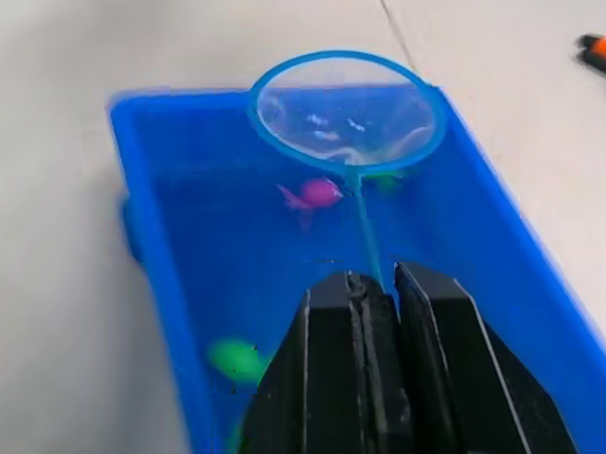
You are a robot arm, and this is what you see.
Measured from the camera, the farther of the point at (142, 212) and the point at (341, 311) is the point at (142, 212).
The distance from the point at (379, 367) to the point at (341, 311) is 1 cm.
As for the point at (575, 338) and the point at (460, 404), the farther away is the point at (575, 338).
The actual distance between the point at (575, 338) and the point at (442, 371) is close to 21 cm.
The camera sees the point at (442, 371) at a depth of 6 cm.
